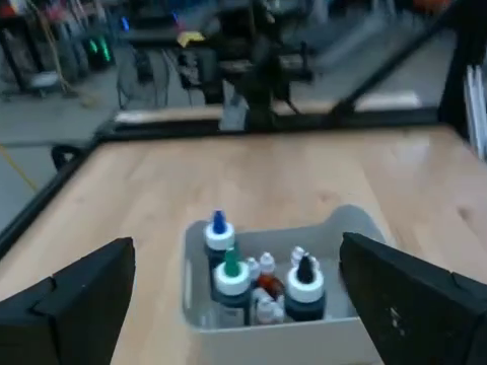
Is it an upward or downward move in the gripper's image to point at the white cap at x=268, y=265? down
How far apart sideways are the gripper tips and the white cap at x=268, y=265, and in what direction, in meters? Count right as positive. 0.056
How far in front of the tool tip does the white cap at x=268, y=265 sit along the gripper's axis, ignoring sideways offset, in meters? 0.200
